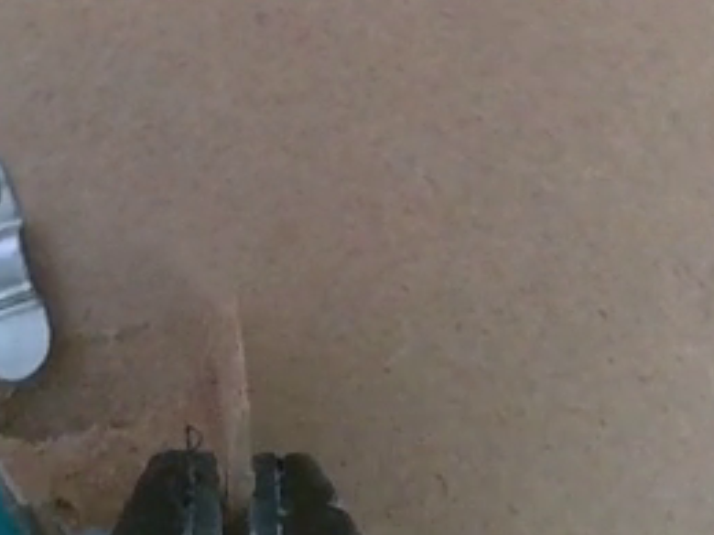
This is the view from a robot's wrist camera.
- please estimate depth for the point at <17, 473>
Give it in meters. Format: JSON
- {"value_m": 0.105}
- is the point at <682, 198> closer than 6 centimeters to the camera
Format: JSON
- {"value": false}
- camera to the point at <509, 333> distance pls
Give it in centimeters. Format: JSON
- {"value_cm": 11.1}
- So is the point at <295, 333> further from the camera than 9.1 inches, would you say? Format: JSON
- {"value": false}
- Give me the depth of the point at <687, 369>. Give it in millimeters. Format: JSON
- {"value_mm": 112}
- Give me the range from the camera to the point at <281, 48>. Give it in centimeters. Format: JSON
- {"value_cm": 10.6}
